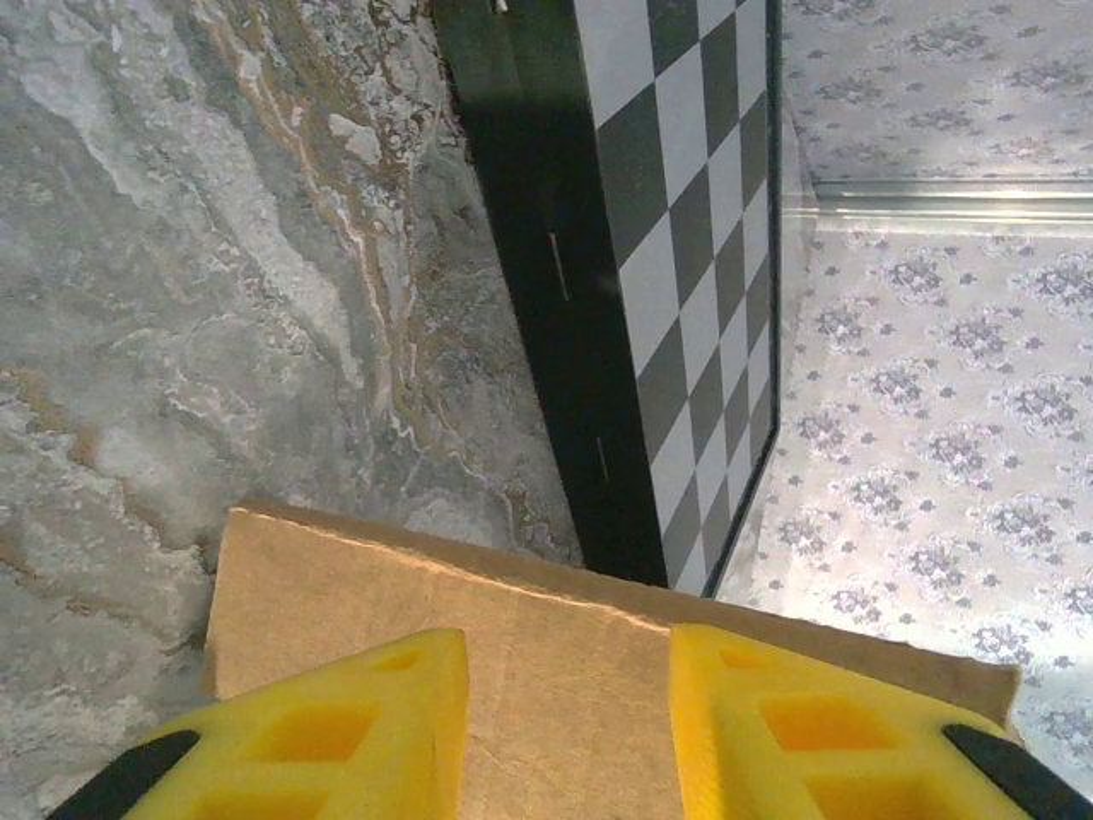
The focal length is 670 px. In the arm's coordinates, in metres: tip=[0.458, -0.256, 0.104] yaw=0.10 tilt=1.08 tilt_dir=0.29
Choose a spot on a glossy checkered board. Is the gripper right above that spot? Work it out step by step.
Glossy checkered board: pixel (677, 77)
Spot straight below the gripper: (189, 532)
Error right in the picture ≈ 0.147 m
Error up in the picture ≈ 0.101 m
Picture right, in the arm's axes = (cos(yaw), sin(yaw)) = (cos(0.10), sin(0.10)) = (0.995, 0.100)
Picture up, in the arm's axes = (-sin(yaw), cos(yaw)) = (-0.100, 0.995)
Move = error right × picture right + error up × picture up = 0.147 × (0.995, 0.100) + 0.101 × (-0.100, 0.995) = (0.136, 0.115) m
Goal = tip + move = (0.458, -0.256) + (0.136, 0.115) = (0.594, -0.141) m
Length of the move = √(0.136² + 0.115²) = 0.178 m
Lined up (within 0.02 m)? 0.178 ≥ 0.02, so no
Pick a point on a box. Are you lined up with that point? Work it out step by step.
Box: pixel (567, 644)
Spot straight below the gripper: (189, 532)
Error right in the picture ≈ 0.013 m
Error up in the picture ≈ -0.007 m
Picture right, in the arm's axes = (cos(yaw), sin(yaw)) = (cos(0.10), sin(0.10)) = (0.995, 0.100)
Picture up, in the arm's axes = (-sin(yaw), cos(yaw)) = (-0.100, 0.995)
Move = error right × picture right + error up × picture up = 0.013 × (0.995, 0.100) + (-0.007) × (-0.100, 0.995) = (0.014, -0.006) m
Goal = tip + move = (0.458, -0.256) + (0.014, -0.006) = (0.472, -0.262) m
Length of the move = √(0.014² + (-0.006)²) = 0.015 m
Lined up (within 0.02 m)? 0.015 < 0.02, so yes
